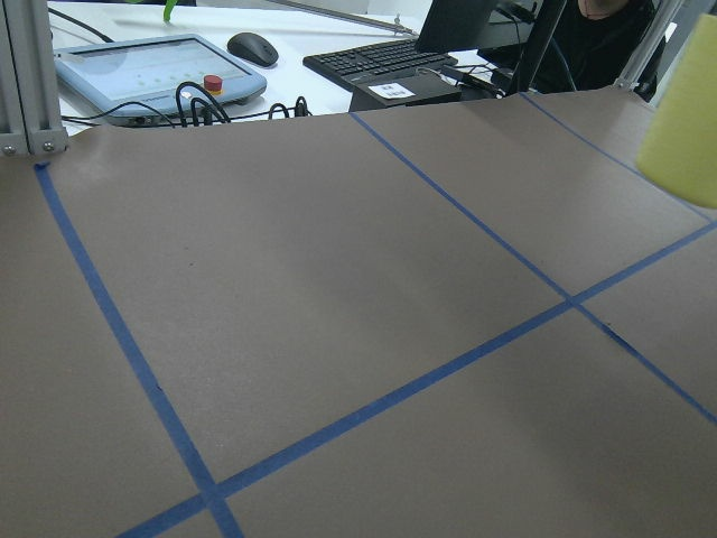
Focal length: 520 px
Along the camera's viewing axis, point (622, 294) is 57 cm out.
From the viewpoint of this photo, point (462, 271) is 53 cm away.
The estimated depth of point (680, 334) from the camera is 54 cm.
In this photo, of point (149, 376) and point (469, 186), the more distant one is point (469, 186).
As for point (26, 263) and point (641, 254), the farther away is point (641, 254).
